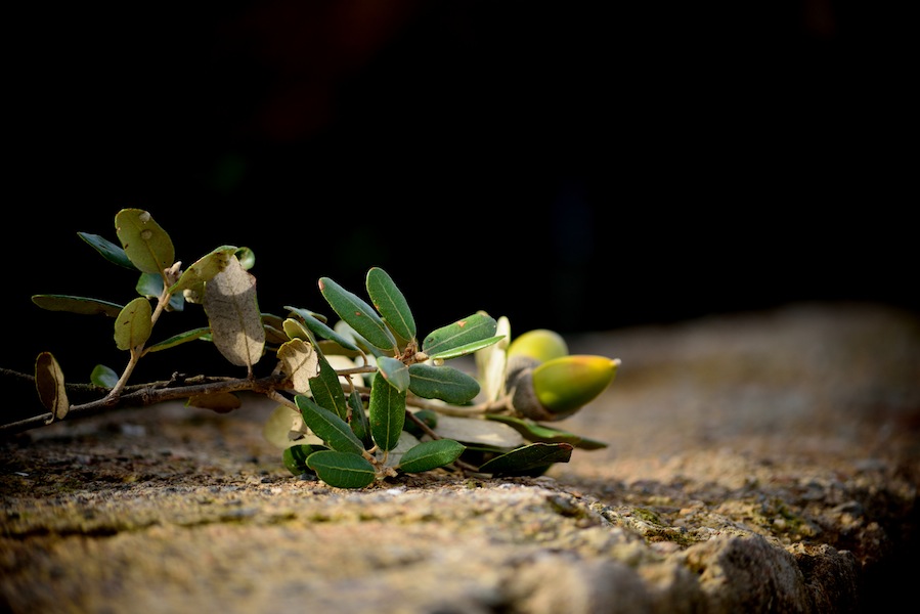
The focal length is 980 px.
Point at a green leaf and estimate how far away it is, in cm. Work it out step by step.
Location: (546, 433)
Endpoints: (486, 417), (606, 446)
Apparent span = sqrt((606 - 486)^2 + (446 - 417)^2) = 123 px
Real span: about 2.8 cm
Depth = focal length * real span / apparent span = 980 * 2.8 / 123 = 22.3 cm
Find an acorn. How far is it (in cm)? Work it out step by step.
Location: (554, 377)
Endpoints: (508, 371), (611, 382)
Apparent span = sqrt((611 - 508)^2 + (382 - 371)^2) = 104 px
Real span: about 2.4 cm
Depth = focal length * real span / apparent span = 980 * 2.4 / 104 = 22.6 cm
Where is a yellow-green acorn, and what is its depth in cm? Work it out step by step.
Location: (572, 382)
Endpoints: (536, 395), (619, 363)
Apparent span = sqrt((619 - 536)^2 + (395 - 363)^2) = 89 px
Real span: about 2.0 cm
Depth = focal length * real span / apparent span = 980 * 2.0 / 89 = 22.0 cm
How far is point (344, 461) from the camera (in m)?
0.19
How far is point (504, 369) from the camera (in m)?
0.23
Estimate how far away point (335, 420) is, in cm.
19.4
